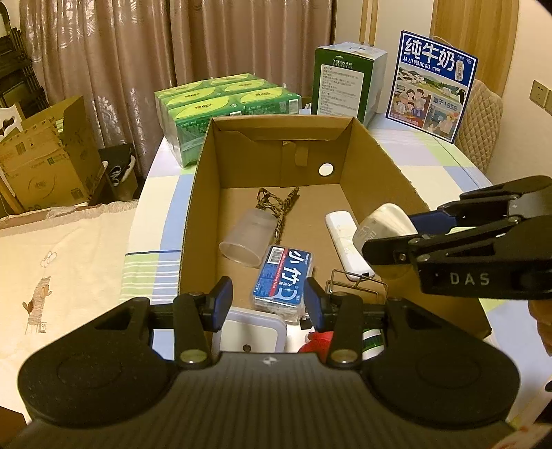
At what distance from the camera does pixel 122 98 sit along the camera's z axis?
1255mm

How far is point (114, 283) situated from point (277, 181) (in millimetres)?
512

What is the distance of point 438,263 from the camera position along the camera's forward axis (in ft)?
0.317

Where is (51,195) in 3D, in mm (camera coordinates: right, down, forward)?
(-910, -103, 783)

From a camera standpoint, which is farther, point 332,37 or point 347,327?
point 332,37

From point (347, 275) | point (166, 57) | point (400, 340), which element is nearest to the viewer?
point (400, 340)

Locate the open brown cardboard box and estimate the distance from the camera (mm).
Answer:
[276, 162], 392 mm

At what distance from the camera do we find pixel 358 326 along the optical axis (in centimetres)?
7.4

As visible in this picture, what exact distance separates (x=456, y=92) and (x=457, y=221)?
61.9 cm

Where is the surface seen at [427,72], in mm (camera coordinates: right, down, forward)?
(427, -398, 513)

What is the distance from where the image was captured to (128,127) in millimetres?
1395

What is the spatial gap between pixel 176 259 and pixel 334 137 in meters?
0.285

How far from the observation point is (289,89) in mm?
1365

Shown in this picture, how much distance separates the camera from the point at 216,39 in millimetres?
1121

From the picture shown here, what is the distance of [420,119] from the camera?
61.4 centimetres

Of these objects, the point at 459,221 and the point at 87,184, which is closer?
the point at 459,221

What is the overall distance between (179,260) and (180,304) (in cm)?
24.7

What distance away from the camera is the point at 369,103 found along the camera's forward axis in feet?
1.653
